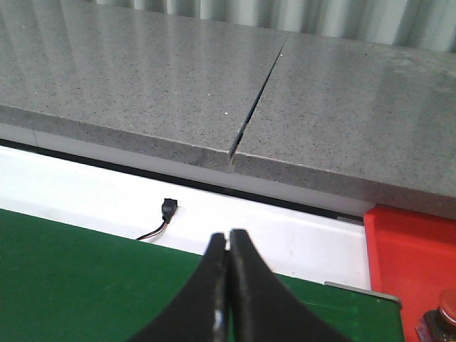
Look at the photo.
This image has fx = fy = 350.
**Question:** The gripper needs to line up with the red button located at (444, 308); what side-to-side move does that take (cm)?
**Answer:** 21.8 centimeters right, approximately.

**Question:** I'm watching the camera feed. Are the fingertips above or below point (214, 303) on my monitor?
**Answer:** In the picture, the fingertips are above point (214, 303).

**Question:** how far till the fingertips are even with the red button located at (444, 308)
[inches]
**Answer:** 7.4 inches from the fingertips.

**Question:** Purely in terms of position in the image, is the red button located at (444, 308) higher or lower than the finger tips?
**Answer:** In the image, the red button located at (444, 308) appears lower than the finger tips.

